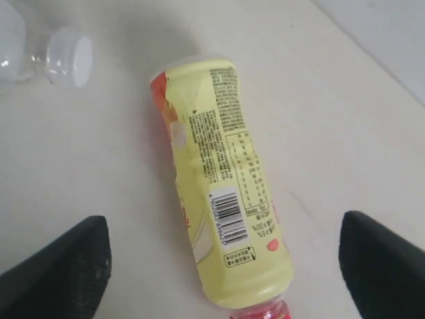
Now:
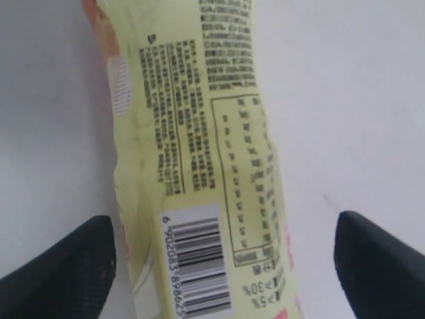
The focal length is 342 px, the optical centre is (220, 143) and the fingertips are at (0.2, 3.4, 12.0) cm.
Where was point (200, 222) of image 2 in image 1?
[227, 195]
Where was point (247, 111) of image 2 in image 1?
[243, 139]
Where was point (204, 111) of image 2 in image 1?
[222, 142]
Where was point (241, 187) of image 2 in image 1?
[245, 176]
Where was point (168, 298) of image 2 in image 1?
[216, 235]
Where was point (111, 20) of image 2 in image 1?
[173, 105]
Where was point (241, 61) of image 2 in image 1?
[236, 116]
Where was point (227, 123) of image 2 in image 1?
[234, 146]
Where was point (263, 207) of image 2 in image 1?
[257, 185]
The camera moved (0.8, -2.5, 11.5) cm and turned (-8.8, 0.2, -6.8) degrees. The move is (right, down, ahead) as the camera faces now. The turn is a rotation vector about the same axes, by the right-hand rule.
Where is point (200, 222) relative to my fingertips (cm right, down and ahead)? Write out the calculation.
In image 1: (227, 195)
Lens distortion: small
Corrected for the turn = (227, 195) rotated by (8.8, -0.2, 6.8) degrees = (223, 143)
Disparity in y = 143 - 222 = -79 px
Pixels from centre = 143 - 143 = 0 px
Depth = (focal length × move down - pixels from centre × move ahead) / disparity = (342 × (-2.5) - 0 × 11.5) / (-79) = (-855 - 0) / (-79) = -855 / (-79) = 10.8 cm
Right of the camera = (x - centre x) × depth / focal length = (200 - 220) × 10.8 / 342 = -0.6 cm
Down from the camera = (y - centre y) × depth / focal length = (222 - 143) × 10.8 / 342 = 2.5 cm
Offset = (right, down, depth) - fingertips = (-0.6, 2.5, 10.8) - (0.2, 3.4, 12.0) = (-0.8, -0.9, -1.2) cm
Between the fingers? maybe
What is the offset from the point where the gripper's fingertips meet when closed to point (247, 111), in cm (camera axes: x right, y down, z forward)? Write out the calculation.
In image 1: (243, 139)
Lens distortion: small, but the parallax is too slight for a reliable depth
Depth ≈ 11.6 cm
Right of the camera = (x - centre x) × depth / focal length = (247 - 220) × 11.6 / 342 = 0.9 cm
Down from the camera = (y - centre y) × depth / focal length = (111 - 143) × 11.6 / 342 = -1.1 cm
Offset = (right, down, depth) - fingertips = (0.9, -1.1, 11.6) - (0.2, 3.4, 12.0) = (0.7, -4.5, -0.4) cm
Between the fingers? no
